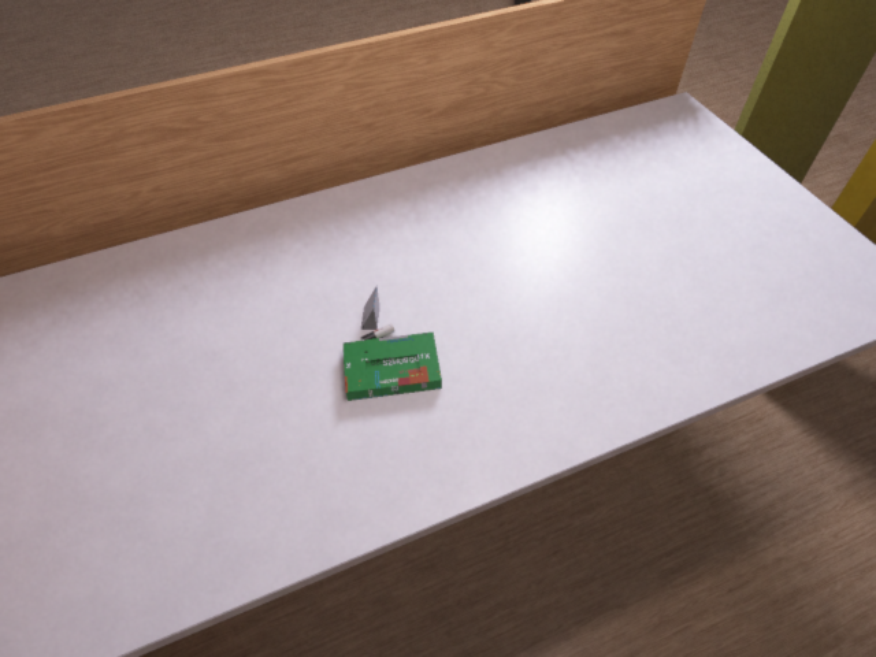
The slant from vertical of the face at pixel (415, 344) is 90°.
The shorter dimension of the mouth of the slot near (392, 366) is 1.6 inches.
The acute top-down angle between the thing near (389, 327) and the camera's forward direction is 60°.
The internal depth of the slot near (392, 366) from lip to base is 0.2 inches.
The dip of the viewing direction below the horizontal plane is 52°.
